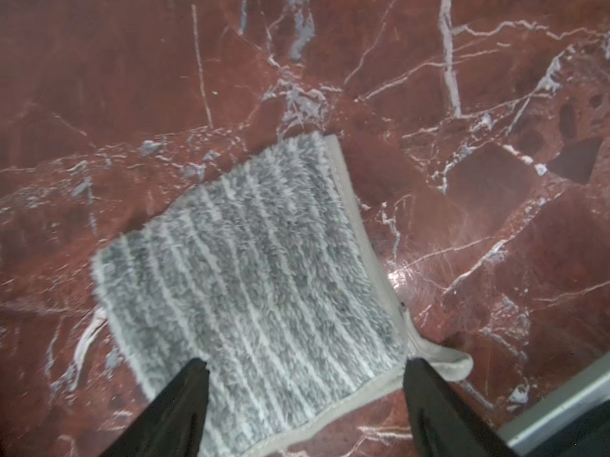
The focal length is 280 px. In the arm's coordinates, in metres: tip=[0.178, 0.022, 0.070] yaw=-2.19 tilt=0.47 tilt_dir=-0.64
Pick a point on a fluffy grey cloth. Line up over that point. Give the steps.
Fluffy grey cloth: pixel (241, 282)
Going straight down, the gripper lands at: (305, 324)
Gap right in the picture ≈ -0.033 m
Gap up in the picture ≈ 0.018 m
Picture right, in the arm's axes = (cos(yaw), sin(yaw)) = (cos(-2.19), sin(-2.19)) = (-0.580, -0.814)
Picture up, in the arm's axes = (-sin(yaw), cos(yaw)) = (0.814, -0.580)
Move = gap right × picture right + gap up × picture up = -0.033 × (-0.580, -0.814) + 0.018 × (0.814, -0.580) = (0.034, 0.016) m
Target = tip + move = (0.178, 0.022) + (0.034, 0.016) = (0.212, 0.038) m
Length of the move = √(0.034² + 0.016²) = 0.038 m
Lined up before the move (within 0.02 m)? 0.038 ≥ 0.02, so no
